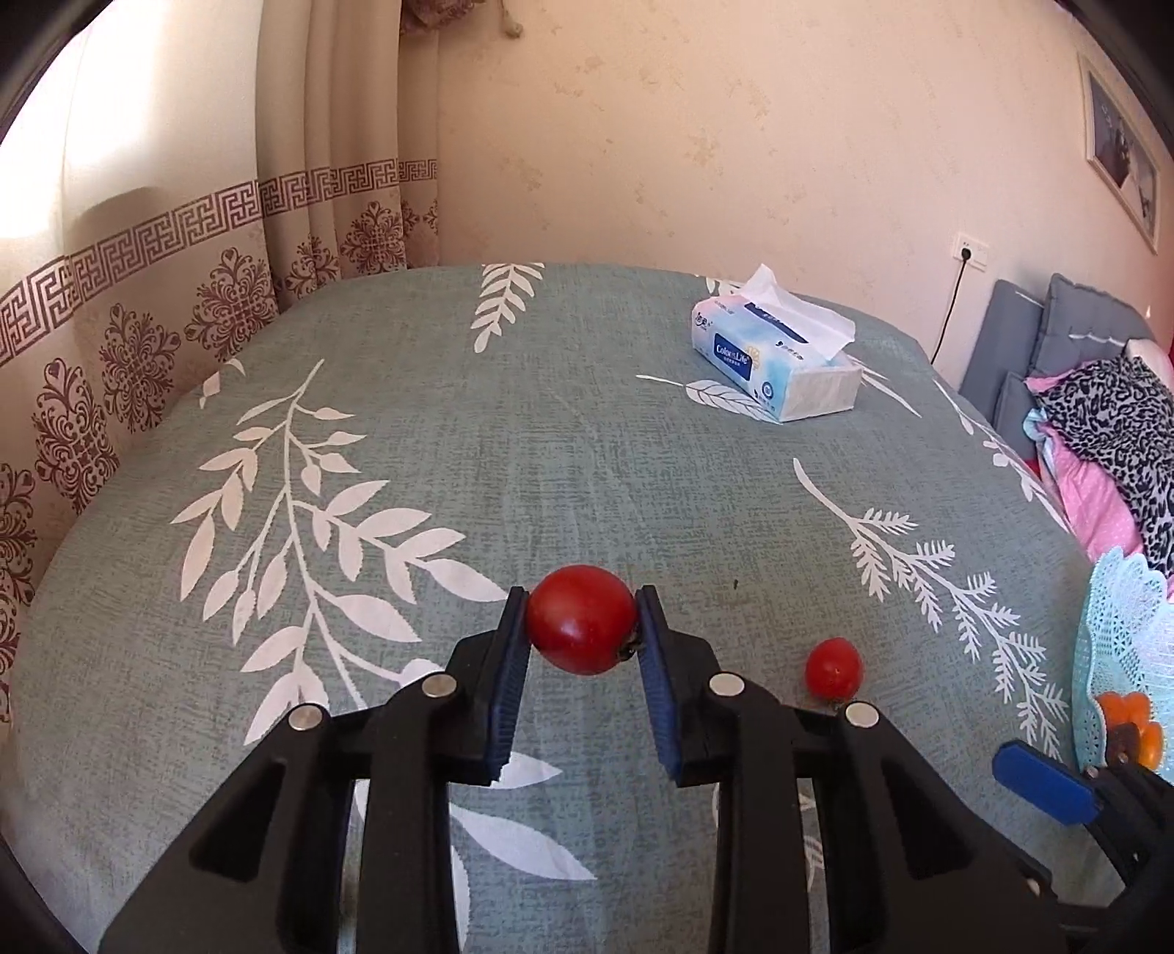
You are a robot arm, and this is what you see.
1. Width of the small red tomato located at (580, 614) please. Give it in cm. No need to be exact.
3cm
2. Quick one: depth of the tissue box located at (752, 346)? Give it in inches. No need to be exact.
12in
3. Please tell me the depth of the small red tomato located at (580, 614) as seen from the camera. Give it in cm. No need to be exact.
10cm
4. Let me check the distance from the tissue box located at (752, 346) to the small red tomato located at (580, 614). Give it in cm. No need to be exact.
26cm
